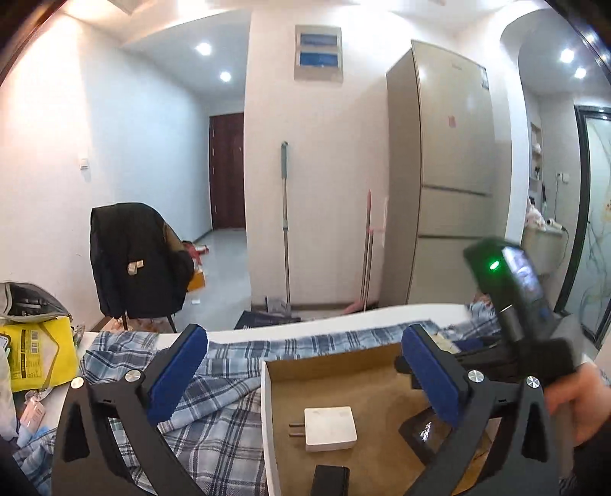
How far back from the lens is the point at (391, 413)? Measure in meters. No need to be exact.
About 0.21 m.

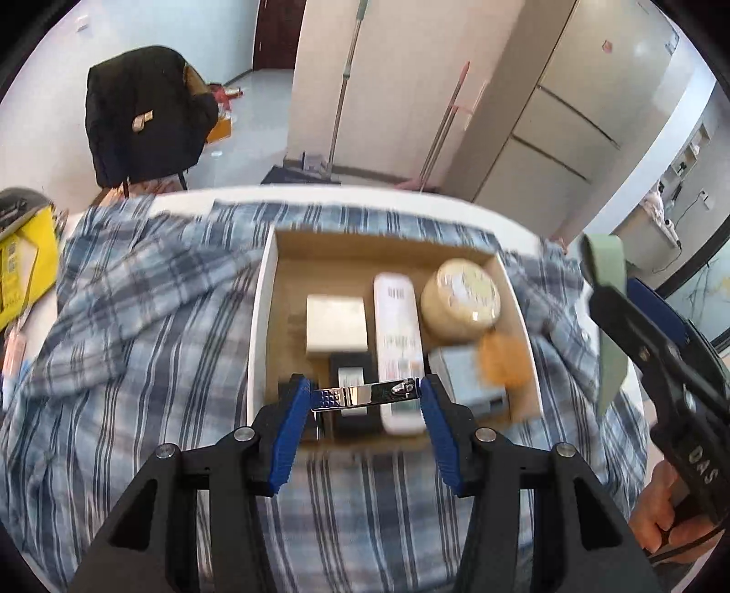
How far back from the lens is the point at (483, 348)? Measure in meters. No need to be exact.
About 0.22 m.

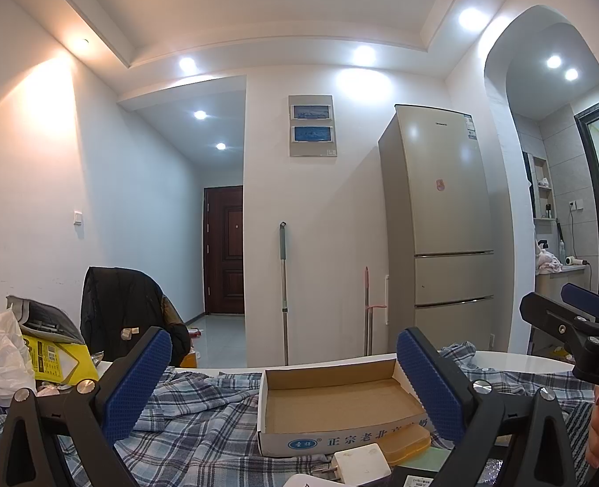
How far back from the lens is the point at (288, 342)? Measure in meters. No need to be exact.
About 1.67 m.

